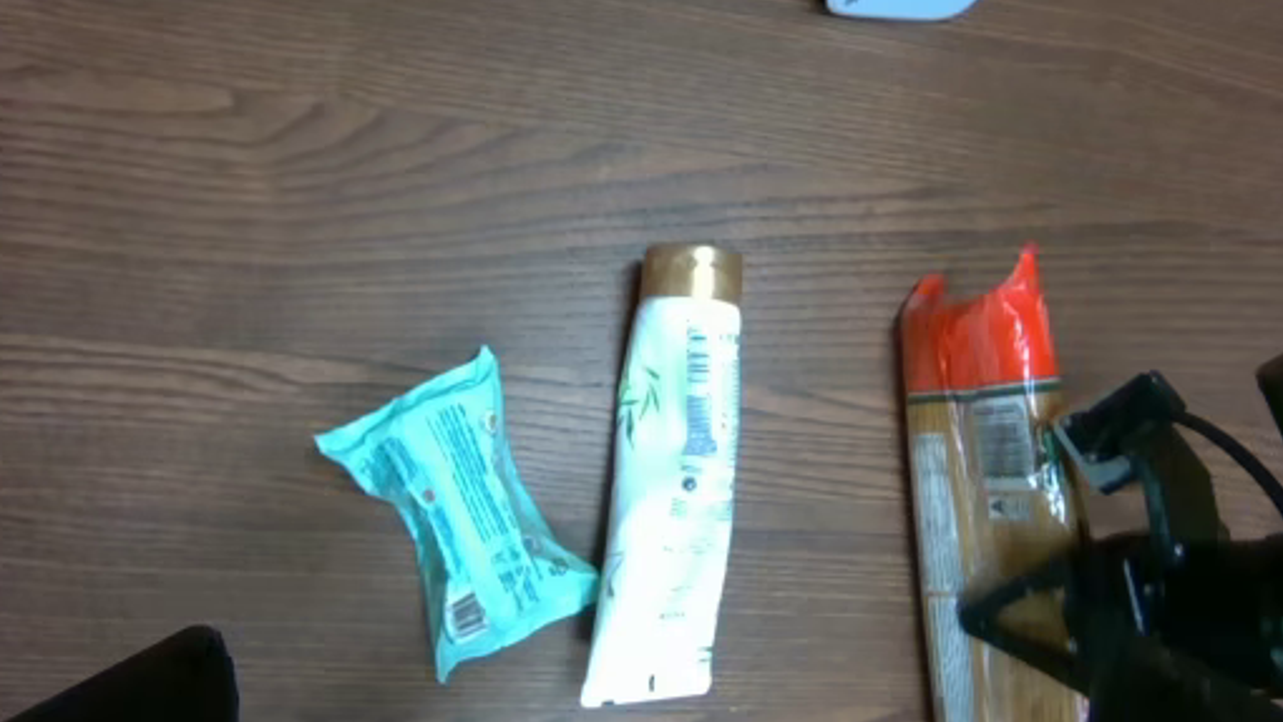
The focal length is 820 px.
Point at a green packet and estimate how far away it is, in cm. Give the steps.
Location: (426, 451)
Edges: (403, 397), (527, 636)
Span in the image = √((527 − 403)² + (636 − 397)²) = 269 px
True span ≈ 11.9 cm
Depth = focal length × true span / span in the image = 820 × 11.9 / 269 = 36.3 cm
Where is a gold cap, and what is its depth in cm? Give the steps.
Location: (688, 270)
Edges: (642, 269), (740, 275)
Span in the image = √((740 − 642)² + (275 − 269)²) = 98 px
True span ≈ 4.6 cm
Depth = focal length × true span / span in the image = 820 × 4.6 / 98 = 38.5 cm
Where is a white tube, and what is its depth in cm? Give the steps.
Location: (683, 371)
Edges: (645, 700), (701, 248)
Span in the image = √((701 − 645)² + (700 − 248)²) = 455 px
True span ≈ 20.9 cm
Depth = focal length × true span / span in the image = 820 × 20.9 / 455 = 37.7 cm
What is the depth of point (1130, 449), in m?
0.334
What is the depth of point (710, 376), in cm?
36.6
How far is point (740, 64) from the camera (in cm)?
43.6
